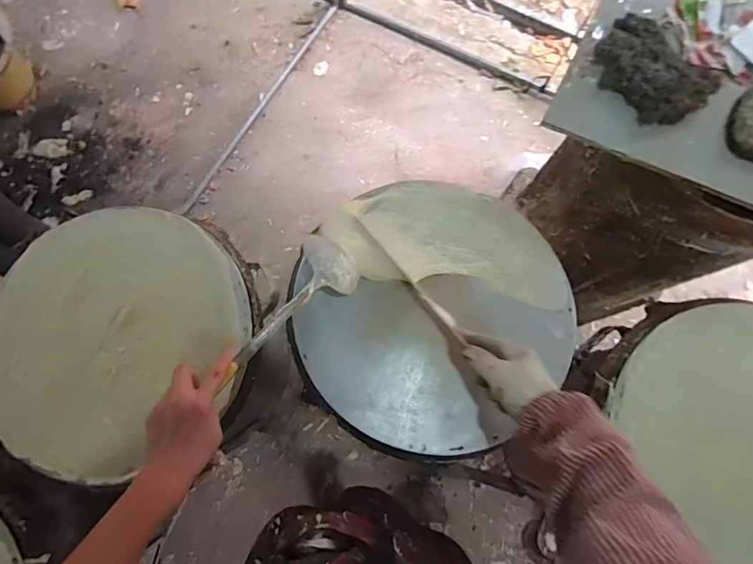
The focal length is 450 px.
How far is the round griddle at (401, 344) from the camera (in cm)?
63.8
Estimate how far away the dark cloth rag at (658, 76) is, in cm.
61.8
